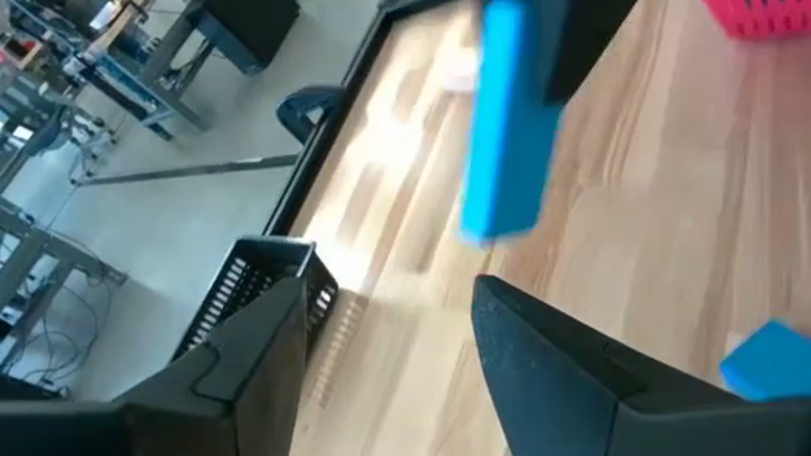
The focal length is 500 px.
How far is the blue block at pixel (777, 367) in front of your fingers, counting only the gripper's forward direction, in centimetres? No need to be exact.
6 centimetres
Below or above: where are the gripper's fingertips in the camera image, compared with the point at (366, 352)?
above
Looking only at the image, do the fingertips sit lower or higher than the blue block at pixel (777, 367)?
higher
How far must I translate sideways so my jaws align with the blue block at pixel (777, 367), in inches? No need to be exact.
right by 6 inches
